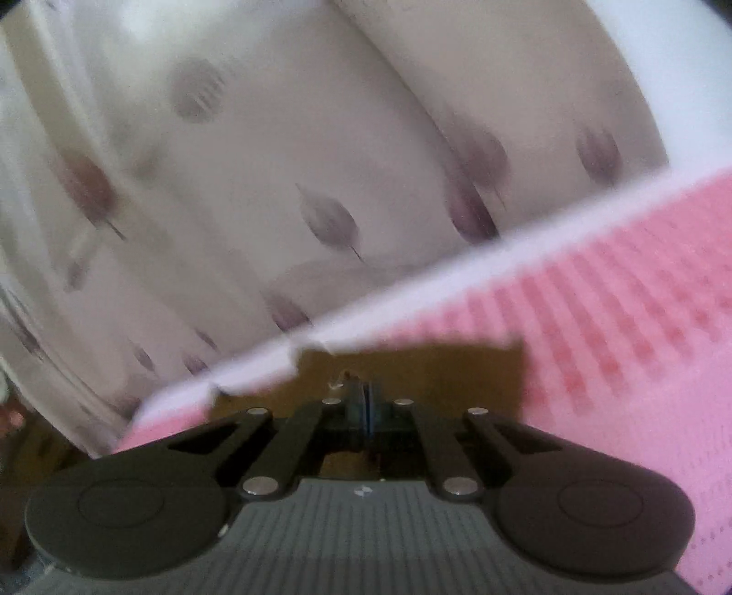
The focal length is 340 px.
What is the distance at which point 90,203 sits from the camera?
34.4 centimetres

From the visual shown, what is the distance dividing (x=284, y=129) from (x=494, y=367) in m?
0.311

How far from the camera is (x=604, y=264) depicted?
218 millimetres

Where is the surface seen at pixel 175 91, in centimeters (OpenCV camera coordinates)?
(-22.3, -25.9, 30.6)

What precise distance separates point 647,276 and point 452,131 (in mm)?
217

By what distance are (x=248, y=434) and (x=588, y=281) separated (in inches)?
9.89

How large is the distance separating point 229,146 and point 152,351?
0.451m

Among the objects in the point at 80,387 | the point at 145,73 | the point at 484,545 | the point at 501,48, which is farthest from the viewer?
the point at 80,387

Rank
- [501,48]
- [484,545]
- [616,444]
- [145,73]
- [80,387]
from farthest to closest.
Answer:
[80,387], [145,73], [501,48], [616,444], [484,545]

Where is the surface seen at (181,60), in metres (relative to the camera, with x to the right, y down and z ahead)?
(-0.211, -0.290, 0.283)

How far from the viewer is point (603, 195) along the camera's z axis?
28.1 centimetres

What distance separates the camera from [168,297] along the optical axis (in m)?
0.490

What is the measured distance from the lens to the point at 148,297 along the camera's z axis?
1.645 ft

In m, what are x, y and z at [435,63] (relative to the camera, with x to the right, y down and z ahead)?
(0.066, -0.211, 0.238)

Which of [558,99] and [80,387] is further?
[80,387]

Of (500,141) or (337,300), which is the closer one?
(500,141)

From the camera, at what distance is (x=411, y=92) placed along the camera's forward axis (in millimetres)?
289

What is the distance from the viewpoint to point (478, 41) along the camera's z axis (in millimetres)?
227

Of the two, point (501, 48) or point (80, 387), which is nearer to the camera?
point (501, 48)

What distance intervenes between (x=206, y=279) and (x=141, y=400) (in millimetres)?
437

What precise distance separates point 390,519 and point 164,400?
0.707 metres

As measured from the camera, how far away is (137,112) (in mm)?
320

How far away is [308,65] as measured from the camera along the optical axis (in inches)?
11.21
